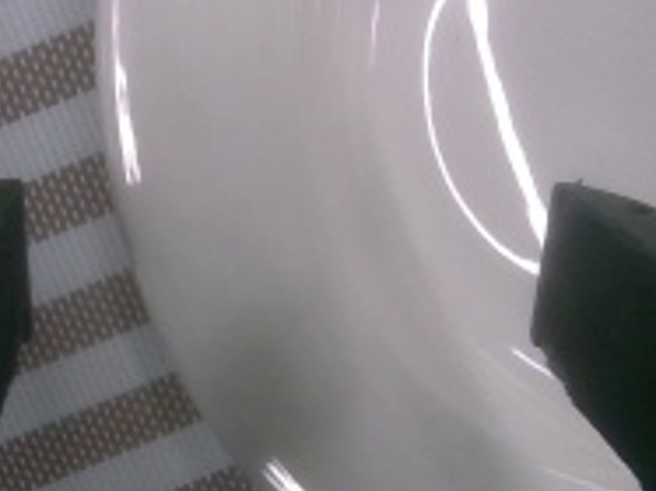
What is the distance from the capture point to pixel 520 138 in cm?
15.0

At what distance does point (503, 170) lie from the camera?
0.150m

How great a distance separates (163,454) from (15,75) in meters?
0.079

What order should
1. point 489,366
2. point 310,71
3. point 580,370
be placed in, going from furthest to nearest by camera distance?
point 489,366 → point 310,71 → point 580,370

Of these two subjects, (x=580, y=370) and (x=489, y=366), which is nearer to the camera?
(x=580, y=370)

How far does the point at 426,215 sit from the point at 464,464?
0.140 ft

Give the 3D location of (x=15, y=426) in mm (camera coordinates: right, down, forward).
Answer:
(-61, 35, 145)

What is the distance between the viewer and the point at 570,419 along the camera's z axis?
149 millimetres

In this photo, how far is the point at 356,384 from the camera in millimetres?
129

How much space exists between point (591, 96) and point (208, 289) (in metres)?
0.085

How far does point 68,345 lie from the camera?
144mm

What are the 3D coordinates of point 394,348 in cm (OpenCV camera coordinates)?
(1.1, 1.7, 13.4)

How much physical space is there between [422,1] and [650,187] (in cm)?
6.0

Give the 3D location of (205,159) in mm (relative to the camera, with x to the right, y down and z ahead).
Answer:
(-19, -13, 113)

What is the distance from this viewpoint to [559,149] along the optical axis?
0.502 ft

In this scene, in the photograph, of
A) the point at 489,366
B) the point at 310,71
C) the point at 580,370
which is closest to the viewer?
the point at 580,370

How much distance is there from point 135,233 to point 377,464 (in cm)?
5.5

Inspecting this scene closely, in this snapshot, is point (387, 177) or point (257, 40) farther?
point (387, 177)

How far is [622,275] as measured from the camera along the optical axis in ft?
0.282

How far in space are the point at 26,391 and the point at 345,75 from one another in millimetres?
85

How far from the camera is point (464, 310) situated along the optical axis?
14.5 centimetres

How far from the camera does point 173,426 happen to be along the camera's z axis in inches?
5.98

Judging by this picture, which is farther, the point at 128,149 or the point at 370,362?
the point at 370,362
